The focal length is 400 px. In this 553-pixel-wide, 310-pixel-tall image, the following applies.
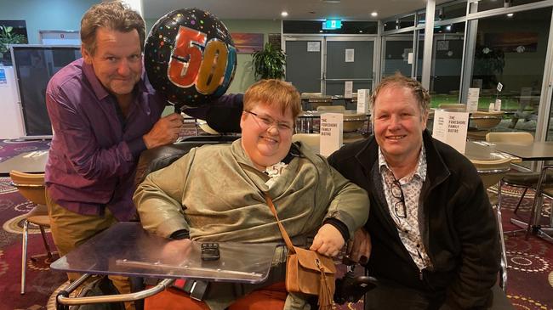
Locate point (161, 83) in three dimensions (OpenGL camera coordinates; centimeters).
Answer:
(-45, 28, -156)

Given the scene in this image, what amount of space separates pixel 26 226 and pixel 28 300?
1.65 feet

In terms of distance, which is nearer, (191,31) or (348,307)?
(191,31)

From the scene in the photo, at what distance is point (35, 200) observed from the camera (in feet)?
8.34

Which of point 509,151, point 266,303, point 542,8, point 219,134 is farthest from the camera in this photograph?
point 542,8

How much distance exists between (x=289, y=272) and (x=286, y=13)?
9.44 meters

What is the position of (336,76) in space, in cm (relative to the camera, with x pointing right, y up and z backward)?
(174, 227, -1165)

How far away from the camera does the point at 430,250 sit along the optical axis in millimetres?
1489

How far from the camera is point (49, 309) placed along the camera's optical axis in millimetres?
2104

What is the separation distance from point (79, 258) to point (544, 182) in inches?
143

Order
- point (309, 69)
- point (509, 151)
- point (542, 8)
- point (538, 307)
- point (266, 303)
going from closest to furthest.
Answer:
point (266, 303) → point (538, 307) → point (509, 151) → point (542, 8) → point (309, 69)

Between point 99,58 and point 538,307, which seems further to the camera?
point 538,307

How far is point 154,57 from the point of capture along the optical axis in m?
1.51

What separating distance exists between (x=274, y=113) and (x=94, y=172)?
2.31 feet

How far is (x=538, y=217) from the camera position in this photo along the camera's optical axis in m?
3.64

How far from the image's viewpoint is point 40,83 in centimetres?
739

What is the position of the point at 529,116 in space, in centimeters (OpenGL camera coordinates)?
(377, 57, -597)

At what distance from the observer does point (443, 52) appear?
856 centimetres

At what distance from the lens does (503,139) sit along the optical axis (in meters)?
3.78

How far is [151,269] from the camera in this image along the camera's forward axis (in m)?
1.05

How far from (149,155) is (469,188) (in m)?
1.19

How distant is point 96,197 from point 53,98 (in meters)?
0.42

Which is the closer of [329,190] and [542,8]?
[329,190]
